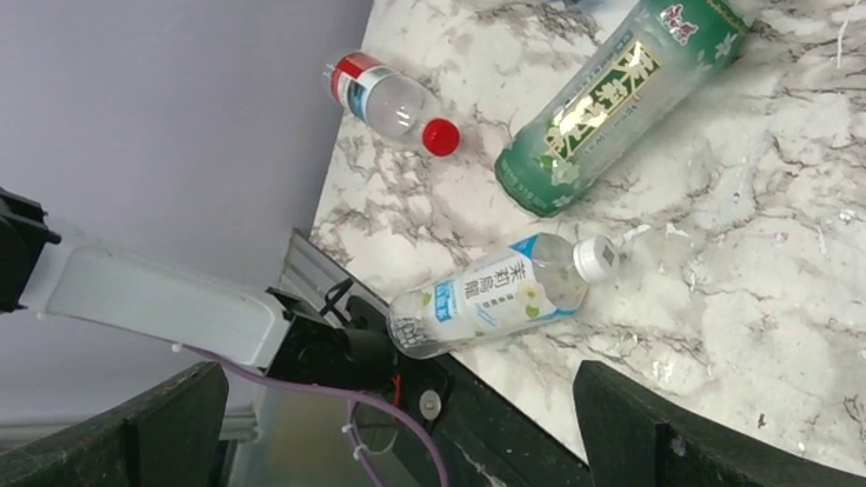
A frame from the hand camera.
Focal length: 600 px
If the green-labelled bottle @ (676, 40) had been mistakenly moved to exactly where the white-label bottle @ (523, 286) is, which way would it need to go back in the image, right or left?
right
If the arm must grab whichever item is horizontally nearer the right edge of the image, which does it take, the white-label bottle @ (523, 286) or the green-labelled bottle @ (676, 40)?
the green-labelled bottle
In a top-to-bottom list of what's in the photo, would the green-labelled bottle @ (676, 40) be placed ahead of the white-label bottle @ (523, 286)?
yes
